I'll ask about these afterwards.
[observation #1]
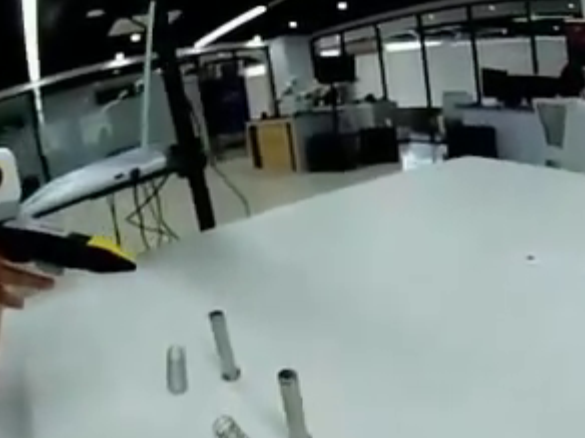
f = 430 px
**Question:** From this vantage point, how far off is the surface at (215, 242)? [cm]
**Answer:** 70.6 centimeters

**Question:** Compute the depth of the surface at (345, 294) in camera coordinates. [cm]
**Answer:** 44.5 centimeters

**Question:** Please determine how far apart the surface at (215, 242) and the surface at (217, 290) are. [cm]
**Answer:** 20.9 centimeters

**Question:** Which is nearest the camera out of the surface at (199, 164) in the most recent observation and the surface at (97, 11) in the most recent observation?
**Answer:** the surface at (199, 164) in the most recent observation

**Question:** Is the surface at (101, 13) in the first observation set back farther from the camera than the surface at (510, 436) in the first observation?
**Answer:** yes

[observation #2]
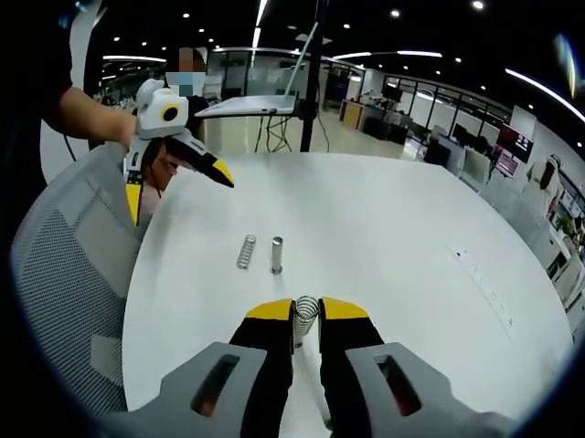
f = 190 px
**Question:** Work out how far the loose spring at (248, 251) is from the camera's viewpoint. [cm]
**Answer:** 26.5 centimeters

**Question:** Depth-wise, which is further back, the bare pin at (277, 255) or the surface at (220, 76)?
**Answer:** the surface at (220, 76)

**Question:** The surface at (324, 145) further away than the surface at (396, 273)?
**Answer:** yes

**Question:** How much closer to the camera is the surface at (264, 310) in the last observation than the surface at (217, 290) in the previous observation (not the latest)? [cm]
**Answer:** 41.7 centimeters

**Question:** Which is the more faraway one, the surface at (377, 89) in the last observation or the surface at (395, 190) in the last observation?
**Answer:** the surface at (377, 89) in the last observation

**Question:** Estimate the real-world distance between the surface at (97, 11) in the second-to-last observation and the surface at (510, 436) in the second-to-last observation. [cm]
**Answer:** 554.6 centimeters

